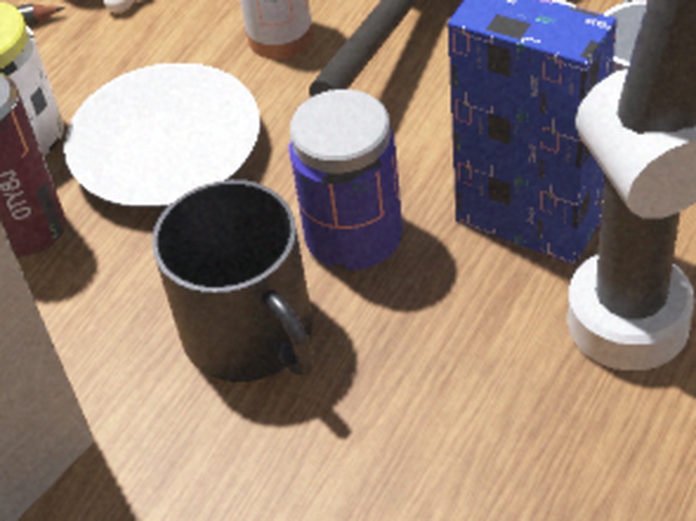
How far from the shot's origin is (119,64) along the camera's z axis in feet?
3.425

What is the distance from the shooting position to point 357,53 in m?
0.931

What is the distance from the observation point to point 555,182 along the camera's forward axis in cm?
83.1

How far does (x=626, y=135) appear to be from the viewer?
69.9cm

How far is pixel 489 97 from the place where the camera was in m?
0.804

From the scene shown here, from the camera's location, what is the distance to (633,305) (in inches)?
31.47

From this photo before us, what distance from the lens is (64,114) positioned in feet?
3.327
